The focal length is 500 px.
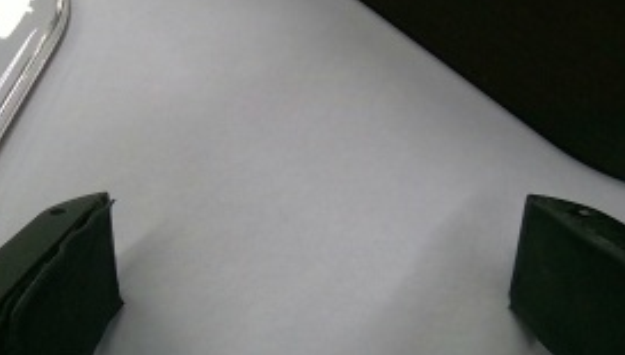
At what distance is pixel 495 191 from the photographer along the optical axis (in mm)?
119

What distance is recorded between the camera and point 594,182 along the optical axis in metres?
0.122

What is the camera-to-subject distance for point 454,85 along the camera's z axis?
0.440ft

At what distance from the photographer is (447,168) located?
12.1 cm

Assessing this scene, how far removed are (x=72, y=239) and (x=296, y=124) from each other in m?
0.066

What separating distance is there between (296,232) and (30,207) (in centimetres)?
6.0

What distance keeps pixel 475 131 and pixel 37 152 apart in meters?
0.107

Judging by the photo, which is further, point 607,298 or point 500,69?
point 500,69

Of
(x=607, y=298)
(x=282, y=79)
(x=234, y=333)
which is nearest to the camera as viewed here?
(x=607, y=298)

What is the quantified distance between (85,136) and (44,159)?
0.011 meters

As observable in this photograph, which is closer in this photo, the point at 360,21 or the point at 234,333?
the point at 234,333

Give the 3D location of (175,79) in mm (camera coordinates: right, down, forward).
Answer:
(-36, -26, 128)

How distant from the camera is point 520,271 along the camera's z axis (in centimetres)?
9.2

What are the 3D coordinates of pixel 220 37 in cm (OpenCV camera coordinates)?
(-2.6, -3.9, 13.7)

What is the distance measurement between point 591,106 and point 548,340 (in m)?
0.054

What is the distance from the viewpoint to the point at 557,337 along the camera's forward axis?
83mm

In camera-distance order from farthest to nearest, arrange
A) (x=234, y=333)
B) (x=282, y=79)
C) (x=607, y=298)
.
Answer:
(x=282, y=79), (x=234, y=333), (x=607, y=298)

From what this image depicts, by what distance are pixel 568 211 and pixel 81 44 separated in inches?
4.86

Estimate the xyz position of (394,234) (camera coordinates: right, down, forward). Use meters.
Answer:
(0.018, 0.013, 0.111)

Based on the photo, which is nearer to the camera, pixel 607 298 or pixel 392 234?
pixel 607 298

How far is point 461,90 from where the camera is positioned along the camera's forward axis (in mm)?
134

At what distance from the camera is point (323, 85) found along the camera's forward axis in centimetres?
13.1

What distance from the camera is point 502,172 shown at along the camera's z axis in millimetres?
122
